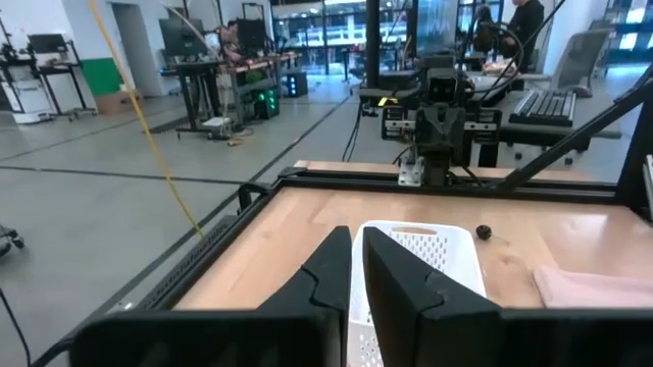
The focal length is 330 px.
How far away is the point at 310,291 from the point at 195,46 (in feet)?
14.291

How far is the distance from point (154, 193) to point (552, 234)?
290.6 cm

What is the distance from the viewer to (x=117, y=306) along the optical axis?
1.602m

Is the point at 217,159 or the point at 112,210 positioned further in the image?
the point at 217,159

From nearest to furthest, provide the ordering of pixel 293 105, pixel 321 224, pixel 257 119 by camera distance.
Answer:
1. pixel 321 224
2. pixel 257 119
3. pixel 293 105

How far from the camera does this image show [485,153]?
105.8 centimetres

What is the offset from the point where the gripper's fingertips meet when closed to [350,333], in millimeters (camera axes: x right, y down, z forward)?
(11, 124, 210)

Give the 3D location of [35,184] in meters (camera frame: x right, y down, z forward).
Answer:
(-2.816, -0.025, 3.130)

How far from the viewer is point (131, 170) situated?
10.858 ft

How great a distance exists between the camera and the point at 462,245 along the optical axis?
440 mm

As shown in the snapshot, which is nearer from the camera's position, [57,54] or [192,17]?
[192,17]

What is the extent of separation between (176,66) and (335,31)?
2204mm

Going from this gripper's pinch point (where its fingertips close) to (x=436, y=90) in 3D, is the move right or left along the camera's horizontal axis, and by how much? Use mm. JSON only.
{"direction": "right", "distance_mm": 164}

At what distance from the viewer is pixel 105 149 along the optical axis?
13.174 feet

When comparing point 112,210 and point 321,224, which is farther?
point 112,210

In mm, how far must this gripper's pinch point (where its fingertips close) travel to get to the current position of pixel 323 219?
560

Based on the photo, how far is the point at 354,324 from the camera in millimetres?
314

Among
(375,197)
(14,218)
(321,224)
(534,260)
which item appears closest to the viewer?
(534,260)

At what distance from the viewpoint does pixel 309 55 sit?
485.2 cm

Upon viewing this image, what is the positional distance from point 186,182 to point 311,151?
1231mm

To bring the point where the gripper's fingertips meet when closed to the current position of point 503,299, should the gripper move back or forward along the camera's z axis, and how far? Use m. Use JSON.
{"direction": "forward", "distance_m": 0.334}

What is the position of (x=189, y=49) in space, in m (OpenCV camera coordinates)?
(-1.611, -1.582, 3.781)

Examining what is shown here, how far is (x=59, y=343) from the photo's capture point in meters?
1.421

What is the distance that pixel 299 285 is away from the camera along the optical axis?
0.220ft

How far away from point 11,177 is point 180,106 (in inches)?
91.84

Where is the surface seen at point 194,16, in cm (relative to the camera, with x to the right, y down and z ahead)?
(-164.6, -207.7, 400.2)

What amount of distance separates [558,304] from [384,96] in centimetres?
88.0
